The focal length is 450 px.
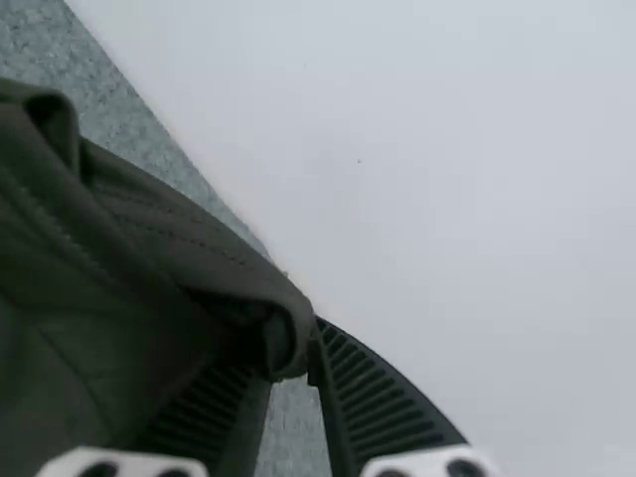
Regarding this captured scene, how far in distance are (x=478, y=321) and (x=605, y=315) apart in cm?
8.8

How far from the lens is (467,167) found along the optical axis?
291 mm

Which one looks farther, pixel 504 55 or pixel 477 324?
pixel 477 324

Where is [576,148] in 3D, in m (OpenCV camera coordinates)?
(0.144, -0.052, 0.259)

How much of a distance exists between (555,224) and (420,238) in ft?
0.294

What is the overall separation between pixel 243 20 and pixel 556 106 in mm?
192

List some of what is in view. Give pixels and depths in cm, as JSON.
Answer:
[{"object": "white wall", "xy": [447, 149], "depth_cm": 28.8}]

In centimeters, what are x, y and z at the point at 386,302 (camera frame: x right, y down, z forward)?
(5.0, 5.5, 38.6)

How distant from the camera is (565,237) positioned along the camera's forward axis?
29.8 cm

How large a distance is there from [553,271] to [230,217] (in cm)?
25.6

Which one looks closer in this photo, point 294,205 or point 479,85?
point 479,85

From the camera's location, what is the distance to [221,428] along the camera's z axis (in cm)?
8.5

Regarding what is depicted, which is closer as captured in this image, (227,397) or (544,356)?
(227,397)

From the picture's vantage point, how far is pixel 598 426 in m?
0.369

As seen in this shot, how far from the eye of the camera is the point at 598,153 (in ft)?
0.846

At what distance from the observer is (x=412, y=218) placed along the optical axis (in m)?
0.328

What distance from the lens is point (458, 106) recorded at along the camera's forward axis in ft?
0.883

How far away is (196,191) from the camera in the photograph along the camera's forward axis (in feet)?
1.197
